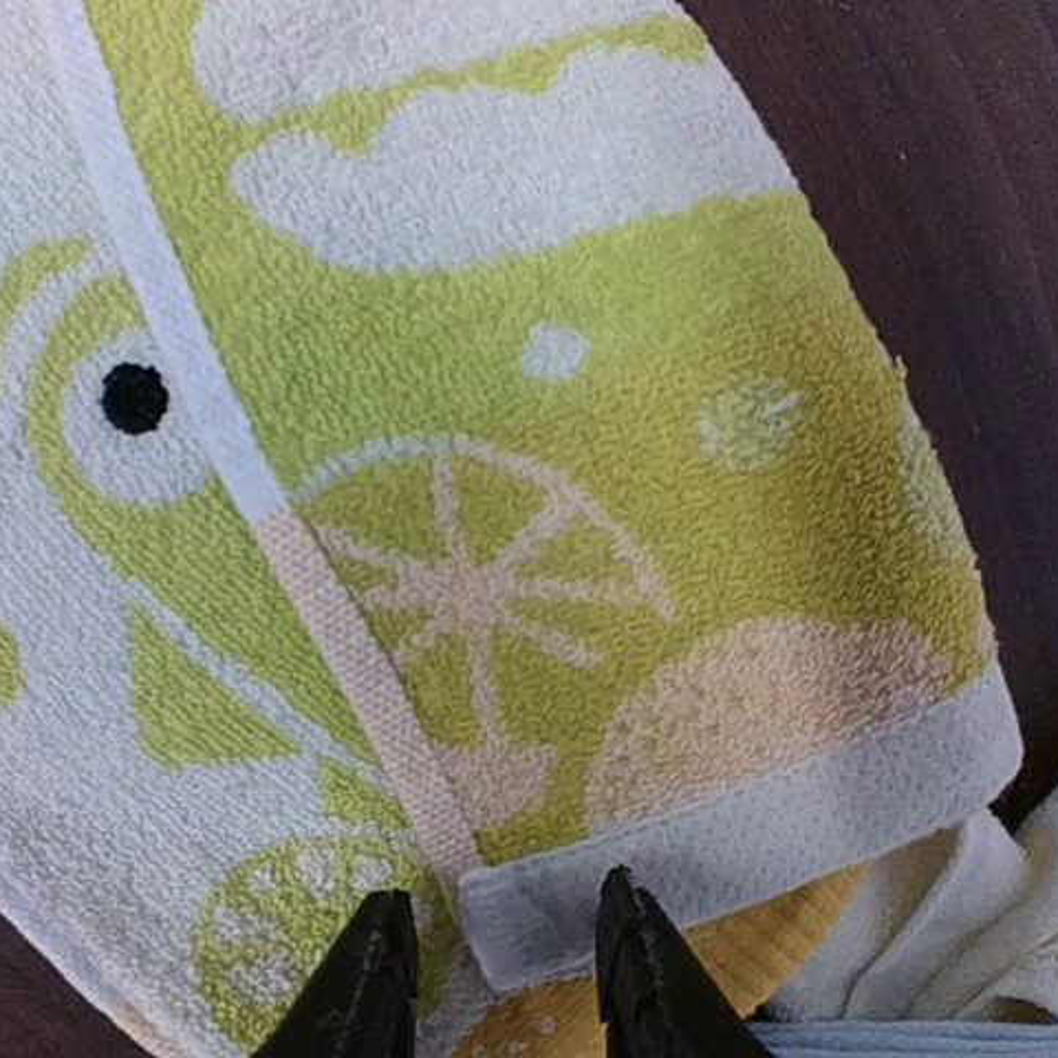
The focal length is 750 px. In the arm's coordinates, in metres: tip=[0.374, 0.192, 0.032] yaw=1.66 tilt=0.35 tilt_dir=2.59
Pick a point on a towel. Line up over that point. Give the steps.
Towel: pixel (358, 452)
Where the gripper would land: (508, 920)
Offset right in the image: about -0.016 m
Offset up in the image: about 0.064 m
Image right, in the arm's axes = (cos(yaw), sin(yaw)) = (cos(1.66), sin(1.66)) = (-0.089, 0.996)
Image up, in the arm's axes = (-sin(yaw), cos(yaw)) = (-0.996, -0.089)
Move = offset right * image right + offset up * image up = -0.016 * (-0.089, 0.996) + 0.064 * (-0.996, -0.089) = (-0.062, -0.022) m
Target = tip + move = (0.374, 0.192) + (-0.062, -0.022) = (0.312, 0.170) m
Distance to move = sqrt((-0.062)^2 + (-0.022)^2) = 0.066 m
Already lined up (within 0.02 m)? 0.066 >= 0.02, so no
